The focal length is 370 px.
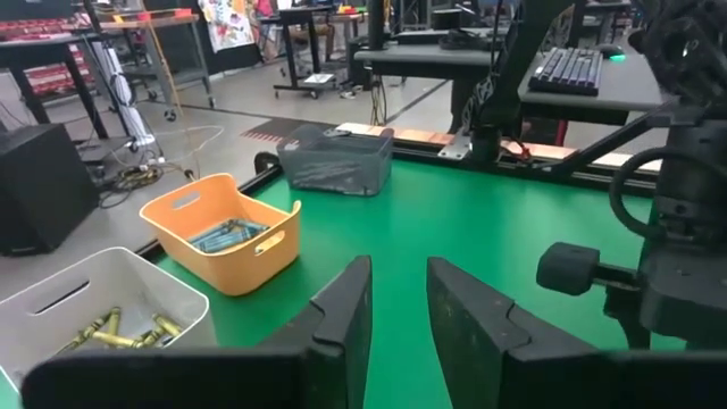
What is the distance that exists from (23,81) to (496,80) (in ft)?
11.311

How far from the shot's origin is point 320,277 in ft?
1.565

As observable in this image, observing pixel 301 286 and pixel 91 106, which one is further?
pixel 91 106

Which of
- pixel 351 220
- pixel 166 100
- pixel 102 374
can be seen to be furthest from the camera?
pixel 166 100

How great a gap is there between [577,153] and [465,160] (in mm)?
190

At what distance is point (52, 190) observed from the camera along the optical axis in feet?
7.169

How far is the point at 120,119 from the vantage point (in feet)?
10.908

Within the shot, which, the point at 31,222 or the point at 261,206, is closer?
the point at 261,206

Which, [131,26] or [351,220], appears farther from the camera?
[131,26]

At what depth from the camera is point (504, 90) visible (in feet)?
1.914

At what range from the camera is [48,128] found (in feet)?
7.422

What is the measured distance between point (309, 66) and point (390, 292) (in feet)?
16.519

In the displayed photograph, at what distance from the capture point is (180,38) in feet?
13.563

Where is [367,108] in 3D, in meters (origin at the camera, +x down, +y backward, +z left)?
(-1.071, -3.968, -0.007)

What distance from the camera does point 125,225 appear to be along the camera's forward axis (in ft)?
7.670

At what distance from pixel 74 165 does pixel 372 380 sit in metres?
2.870

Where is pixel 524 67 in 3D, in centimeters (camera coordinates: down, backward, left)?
(-20.6, -53.7, -23.1)

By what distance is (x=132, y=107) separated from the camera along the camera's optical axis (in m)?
3.313

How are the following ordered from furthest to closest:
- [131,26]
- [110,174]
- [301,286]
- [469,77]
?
[131,26] → [110,174] → [469,77] → [301,286]

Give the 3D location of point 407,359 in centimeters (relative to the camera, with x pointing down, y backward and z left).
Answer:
(15.0, -36.3, -4.0)

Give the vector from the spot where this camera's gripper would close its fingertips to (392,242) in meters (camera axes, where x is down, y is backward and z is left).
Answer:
(0.031, -0.420, -0.027)

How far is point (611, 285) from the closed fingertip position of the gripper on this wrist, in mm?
240

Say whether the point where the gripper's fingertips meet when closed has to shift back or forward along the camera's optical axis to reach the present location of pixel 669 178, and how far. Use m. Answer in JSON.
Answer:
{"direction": "forward", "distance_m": 0.135}

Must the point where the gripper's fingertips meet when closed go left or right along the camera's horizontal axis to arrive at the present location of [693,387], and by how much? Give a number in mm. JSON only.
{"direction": "right", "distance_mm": 22}

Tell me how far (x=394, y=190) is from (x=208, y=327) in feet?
1.338

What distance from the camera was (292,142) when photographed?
0.711 metres

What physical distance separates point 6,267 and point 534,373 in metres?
2.852
